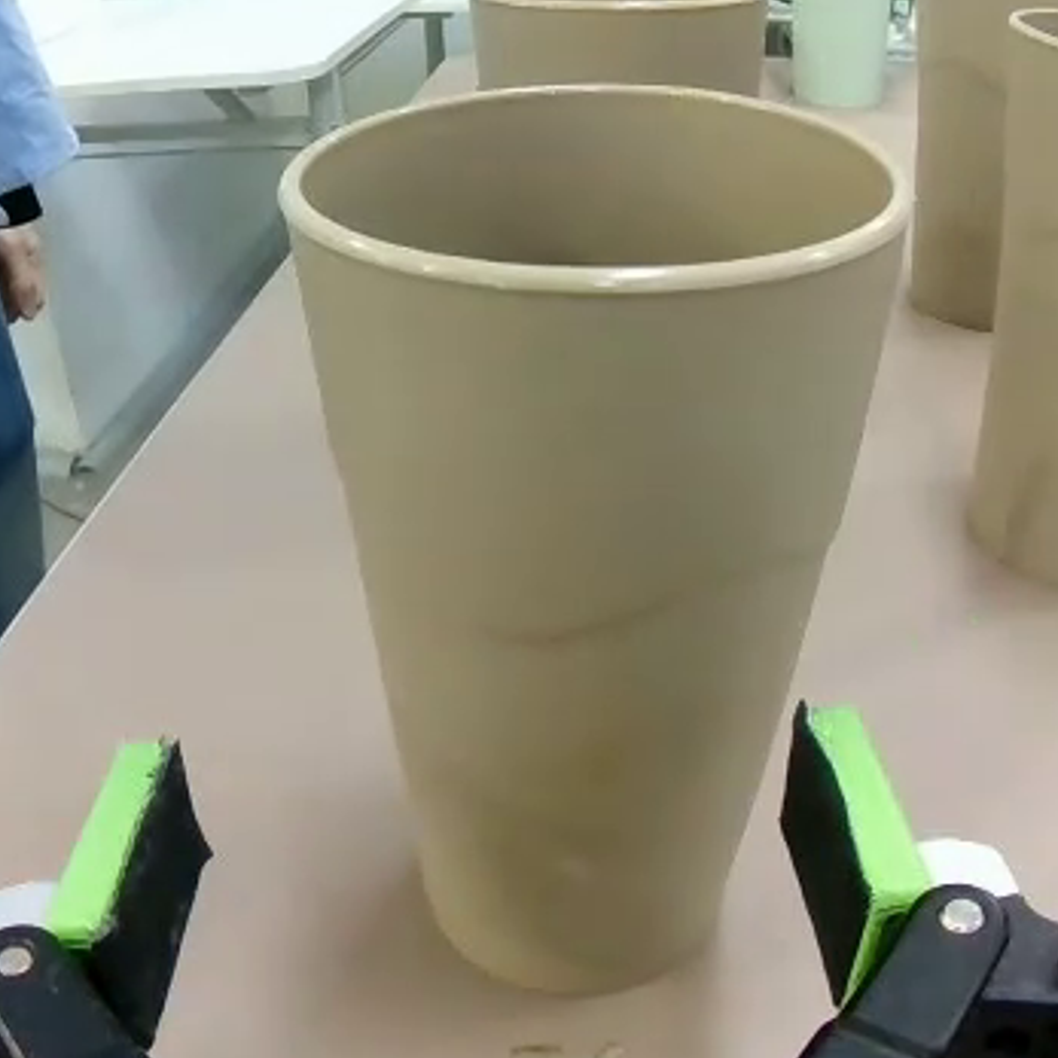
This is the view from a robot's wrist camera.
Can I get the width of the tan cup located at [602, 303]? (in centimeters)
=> 7.3 cm
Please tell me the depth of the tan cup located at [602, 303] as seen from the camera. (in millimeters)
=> 117 mm
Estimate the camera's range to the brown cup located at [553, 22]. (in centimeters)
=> 27.6 cm
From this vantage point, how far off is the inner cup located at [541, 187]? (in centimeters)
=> 19.5 cm
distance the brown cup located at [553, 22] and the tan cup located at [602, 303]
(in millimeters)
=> 185 mm
